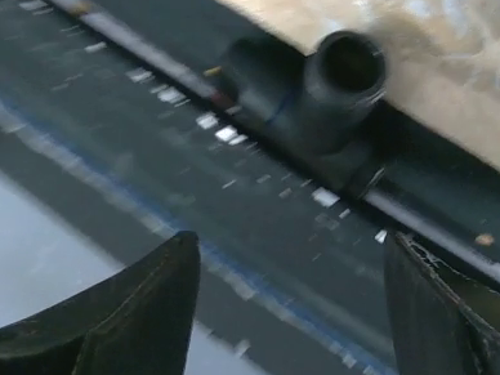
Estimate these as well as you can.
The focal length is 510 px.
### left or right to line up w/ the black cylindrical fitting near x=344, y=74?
Going by the photo, right.

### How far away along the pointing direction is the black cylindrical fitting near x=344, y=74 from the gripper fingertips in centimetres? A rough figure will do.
Approximately 2 cm.

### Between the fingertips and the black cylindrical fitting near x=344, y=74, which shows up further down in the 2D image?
In the 2D image, the fingertips appear further down.

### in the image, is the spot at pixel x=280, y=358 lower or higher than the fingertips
The spot at pixel x=280, y=358 is lower in the image.

